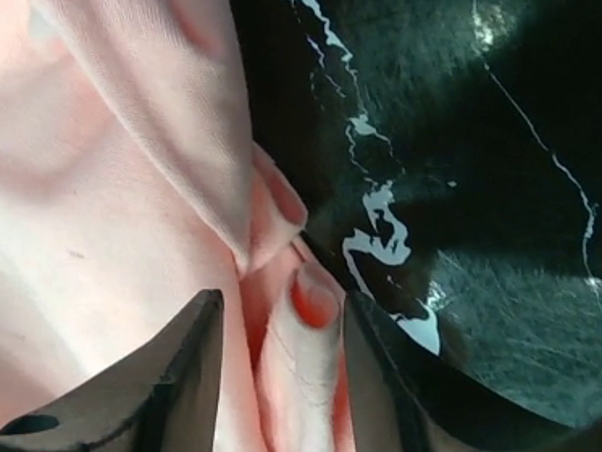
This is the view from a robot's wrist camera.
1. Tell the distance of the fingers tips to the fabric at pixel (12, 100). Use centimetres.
12.0 centimeters
